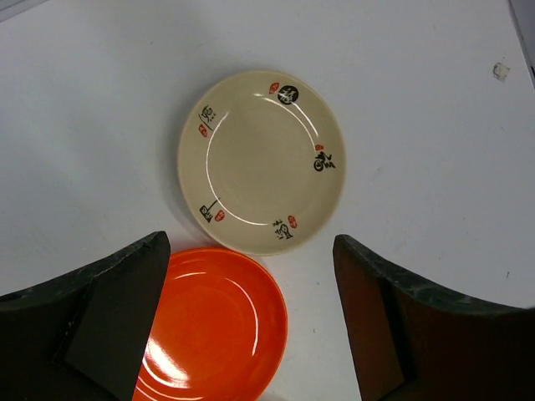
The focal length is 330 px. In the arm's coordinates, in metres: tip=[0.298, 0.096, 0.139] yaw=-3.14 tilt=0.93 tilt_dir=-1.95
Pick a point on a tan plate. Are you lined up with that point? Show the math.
Tan plate: pixel (261, 160)
Spot straight below the gripper: (186, 218)
Offset right in the image ≈ 0.062 m
Offset up in the image ≈ 0.048 m
Image right, in the arm's axes = (cos(yaw), sin(yaw)) = (cos(-3.14), sin(-3.14)) = (-1.000, -0.002)
Image up, in the arm's axes = (-sin(yaw), cos(yaw)) = (0.002, -1.000)
Move = offset right * image right + offset up * image up = 0.062 * (-1.000, -0.002) + 0.048 * (0.002, -1.000) = (-0.062, -0.048) m
New position = tip + move = (0.298, 0.096) + (-0.062, -0.048) = (0.236, 0.048) m
Length of the move = sqrt((-0.062)^2 + (-0.048)^2) = 0.078 m
Lined up (within 0.02 m)? 0.078 >= 0.02, so no
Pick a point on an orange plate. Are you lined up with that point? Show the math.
Orange plate: pixel (213, 326)
Spot straight below the gripper: (186, 218)
Offset right in the image ≈ 0.020 m
Offset up in the image ≈ -0.089 m
Image right, in the arm's axes = (cos(yaw), sin(yaw)) = (cos(-3.14), sin(-3.14)) = (-1.000, -0.002)
Image up, in the arm's axes = (-sin(yaw), cos(yaw)) = (0.002, -1.000)
Move = offset right * image right + offset up * image up = 0.020 * (-1.000, -0.002) + (-0.089) * (0.002, -1.000) = (-0.020, 0.089) m
New position = tip + move = (0.298, 0.096) + (-0.020, 0.089) = (0.278, 0.185) m
Length of the move = sqrt((-0.020)^2 + 0.089^2) = 0.091 m
Lined up (within 0.02 m)? 0.091 >= 0.02, so no
